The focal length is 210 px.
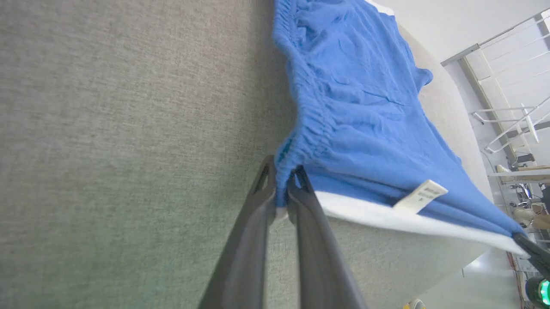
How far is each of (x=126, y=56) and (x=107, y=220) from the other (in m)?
0.086

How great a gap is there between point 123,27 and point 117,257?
0.122m

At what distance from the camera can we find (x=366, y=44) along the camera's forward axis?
254mm

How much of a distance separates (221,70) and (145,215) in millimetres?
98

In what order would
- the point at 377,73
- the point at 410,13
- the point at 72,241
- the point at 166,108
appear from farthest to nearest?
the point at 410,13 → the point at 377,73 → the point at 166,108 → the point at 72,241

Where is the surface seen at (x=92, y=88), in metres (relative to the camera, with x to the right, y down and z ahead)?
(-0.089, -0.029, 0.102)

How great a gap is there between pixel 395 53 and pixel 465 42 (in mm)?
1488

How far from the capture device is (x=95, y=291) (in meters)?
0.090

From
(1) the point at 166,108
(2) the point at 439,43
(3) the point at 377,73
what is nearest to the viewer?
(1) the point at 166,108

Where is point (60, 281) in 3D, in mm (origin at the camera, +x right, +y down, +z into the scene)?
(-91, 58, 85)

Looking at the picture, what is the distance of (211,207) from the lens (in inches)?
4.82

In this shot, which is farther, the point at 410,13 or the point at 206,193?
the point at 410,13

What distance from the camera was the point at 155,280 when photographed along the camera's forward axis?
0.338 ft

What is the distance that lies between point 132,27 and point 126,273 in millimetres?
131

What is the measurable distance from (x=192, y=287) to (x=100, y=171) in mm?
76

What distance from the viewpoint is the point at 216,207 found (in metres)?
0.124

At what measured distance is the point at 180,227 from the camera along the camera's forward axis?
0.113 meters

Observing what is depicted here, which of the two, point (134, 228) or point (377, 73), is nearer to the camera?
point (134, 228)

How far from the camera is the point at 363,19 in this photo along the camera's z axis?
10.94 inches

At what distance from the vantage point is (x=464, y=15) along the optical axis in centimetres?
107.7

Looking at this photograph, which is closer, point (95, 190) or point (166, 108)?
point (95, 190)

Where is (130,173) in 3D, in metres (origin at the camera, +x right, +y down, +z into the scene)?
(-0.071, 0.013, 0.104)

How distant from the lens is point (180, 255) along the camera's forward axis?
111 mm
